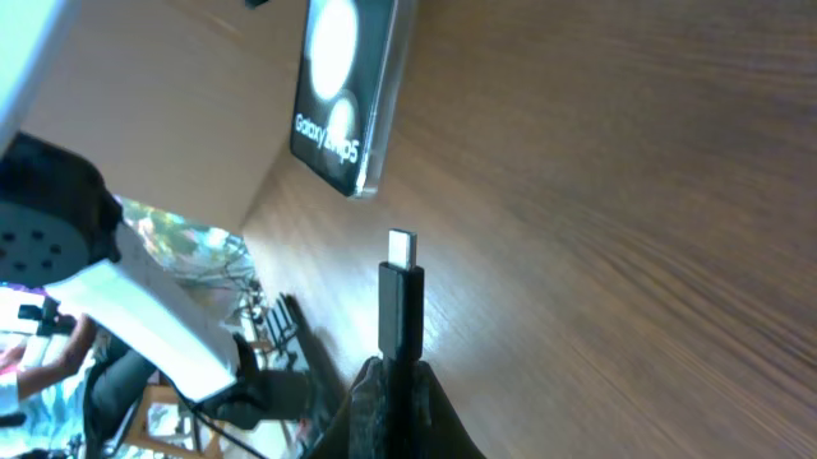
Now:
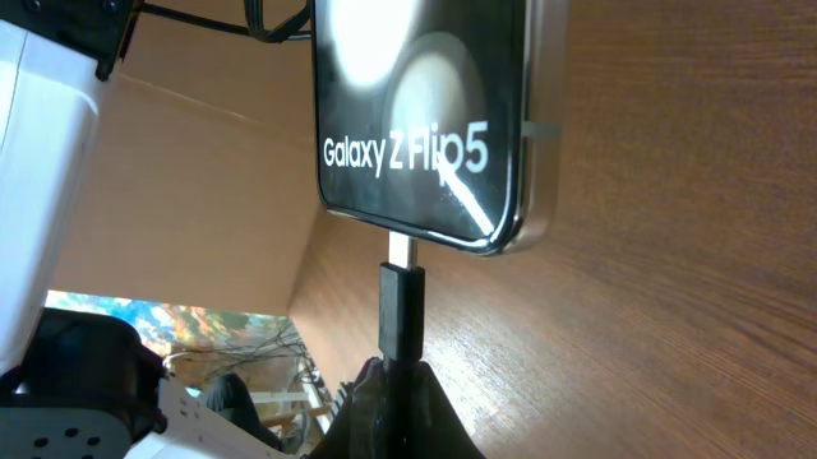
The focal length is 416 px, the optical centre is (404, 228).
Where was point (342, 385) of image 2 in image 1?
[281, 295]
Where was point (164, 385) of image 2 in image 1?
[121, 229]
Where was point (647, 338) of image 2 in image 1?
[542, 265]
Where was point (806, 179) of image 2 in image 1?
[679, 150]
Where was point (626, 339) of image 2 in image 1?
[526, 265]
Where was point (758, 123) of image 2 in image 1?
[660, 103]
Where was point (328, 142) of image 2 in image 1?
moved
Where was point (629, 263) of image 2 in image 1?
[543, 205]
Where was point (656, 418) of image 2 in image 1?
[534, 326]
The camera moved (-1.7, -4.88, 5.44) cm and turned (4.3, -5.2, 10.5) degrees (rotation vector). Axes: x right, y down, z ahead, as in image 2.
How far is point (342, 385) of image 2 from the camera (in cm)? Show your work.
In image 1: (281, 295)
Lens distortion: small
Without the rotation = (281, 295) rotated by (-4.3, 5.2, -10.5) degrees = (336, 343)
Parallax in y = 343 − 385 = -42 px
Pixels from centre = 343 − 228 = 115 px
Depth = (focal length × move down − pixels from centre × move ahead) ÷ parallax = (416 × (-4.88) − 115 × 5.44) ÷ (-42) = (-2030.08 − 625.6) ÷ (-42) = -2655.68 ÷ (-42) = 63.2 cm
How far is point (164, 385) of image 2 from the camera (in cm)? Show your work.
In image 1: (121, 229)
Lens distortion: small
Without the rotation = (121, 229) rotated by (-4.3, 5.2, -10.5) degrees = (179, 305)
Parallax in y = 305 − 385 = -80 px
Pixels from centre = 305 − 228 = 77 px
Depth = (focal length × move down − pixels from centre × move ahead) ÷ parallax = (416 × (-4.88) − 77 × 5.44) ÷ (-80) = (-2030.08 − 418.88) ÷ (-80) = -2448.96 ÷ (-80) = 30.6 cm
